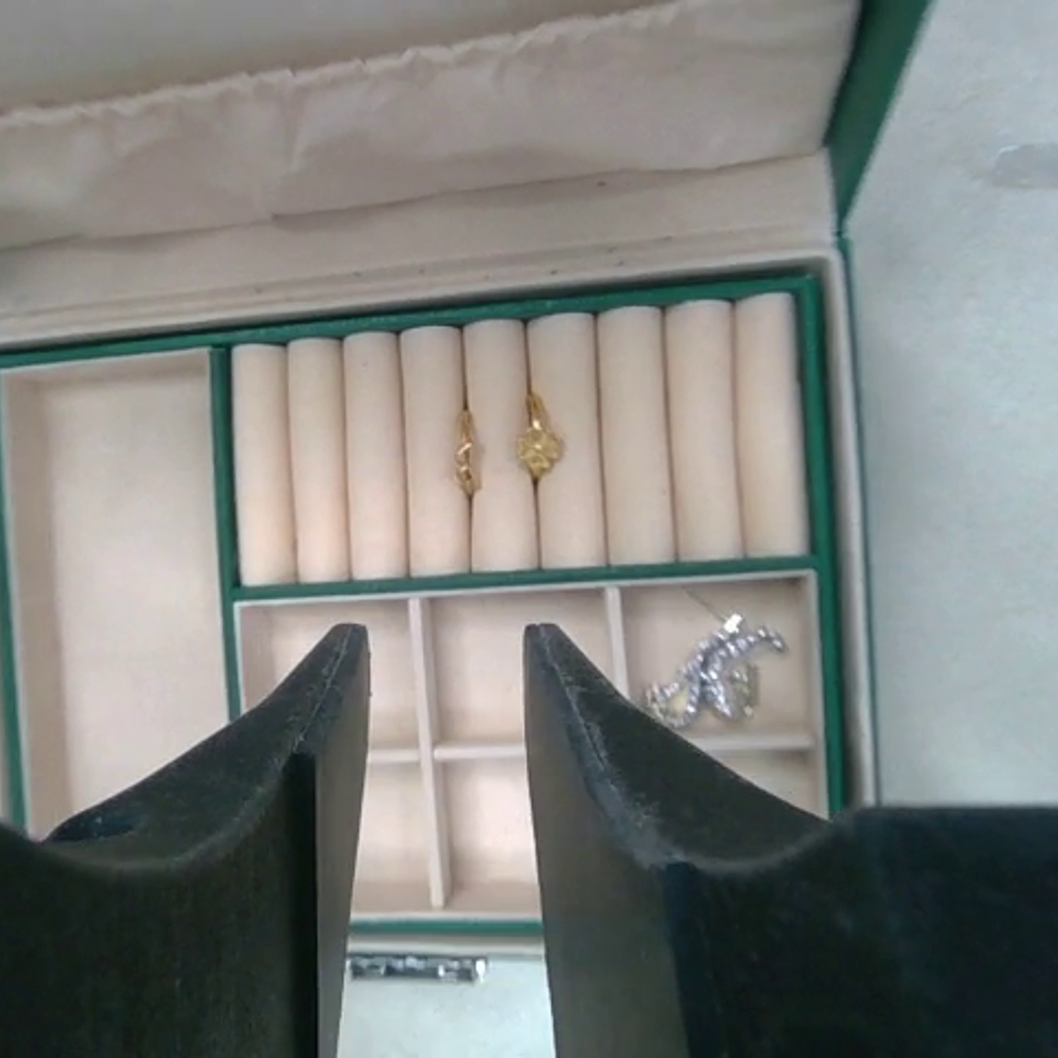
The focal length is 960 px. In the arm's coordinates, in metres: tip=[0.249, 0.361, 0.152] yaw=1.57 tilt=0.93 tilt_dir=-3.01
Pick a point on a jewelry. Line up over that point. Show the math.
Jewelry: at (719, 677)
Going straight down, the gripper lands at: (531, 605)
Offset right in the image ~ 0.051 m
Offset up in the image ~ -0.016 m
Image right, in the arm's axes = (cos(yaw), sin(yaw)) = (cos(1.57), sin(1.57)) = (0.001, 1.000)
Image up, in the arm's axes = (-sin(yaw), cos(yaw)) = (-1.000, 0.001)
Move = offset right * image right + offset up * image up = 0.051 * (0.001, 1.000) + (-0.016) * (-1.000, 0.001) = (0.016, 0.051) m
Target = tip + move = (0.249, 0.361) + (0.016, 0.051) = (0.265, 0.412) m
Distance to move = sqrt(0.016**2 + 0.051**2) = 0.053 m
Lined up before the move (within 0.02 m)? 0.053 >= 0.02, so no
